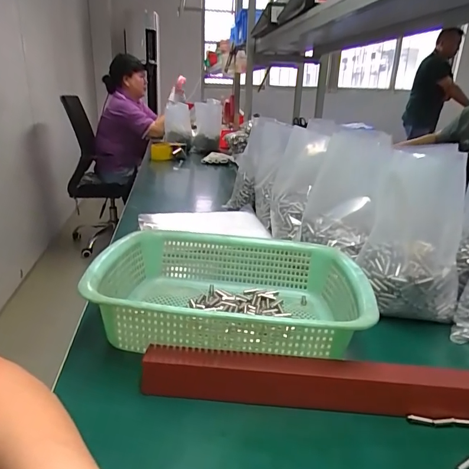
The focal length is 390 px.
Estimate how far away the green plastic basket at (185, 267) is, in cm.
46.5
